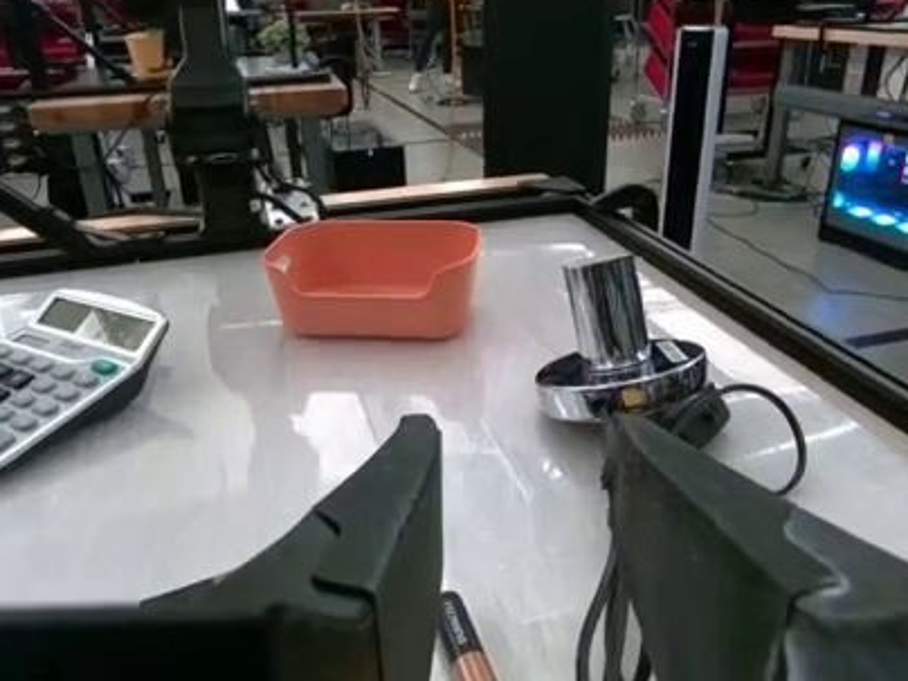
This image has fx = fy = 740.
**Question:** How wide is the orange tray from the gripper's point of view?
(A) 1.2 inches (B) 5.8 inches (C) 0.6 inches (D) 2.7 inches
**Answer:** (B)

